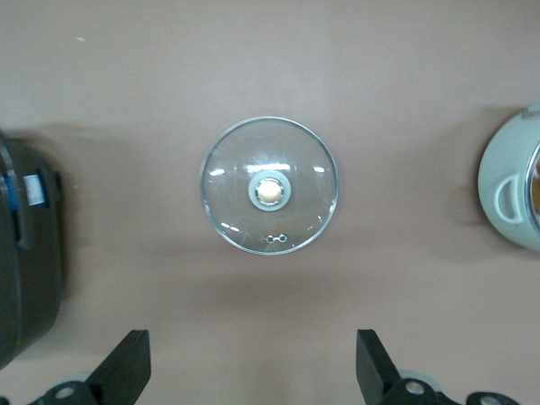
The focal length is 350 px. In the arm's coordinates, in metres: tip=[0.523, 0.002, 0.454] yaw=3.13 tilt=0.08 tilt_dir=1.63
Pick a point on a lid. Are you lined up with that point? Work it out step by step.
Lid: at (268, 173)
Where the gripper would land: (268, 201)
Gap right in the picture ≈ 0.001 m
Gap up in the picture ≈ 0.043 m
Picture right, in the arm's axes = (cos(yaw), sin(yaw)) = (cos(3.13), sin(3.13)) = (-1.000, 0.012)
Picture up, in the arm's axes = (-sin(yaw), cos(yaw)) = (-0.012, -1.000)
Move = gap right · picture right + gap up · picture up = 0.001 · (-1.000, 0.012) + 0.043 · (-0.012, -1.000) = (-0.002, -0.043) m
Goal = tip + move = (0.523, 0.002) + (-0.002, -0.043) = (0.521, -0.041) m
Length of the move = √((-0.002)² + (-0.043)²) = 0.043 m
Lined up (within 0.02 m)? 0.043 ≥ 0.02, so no
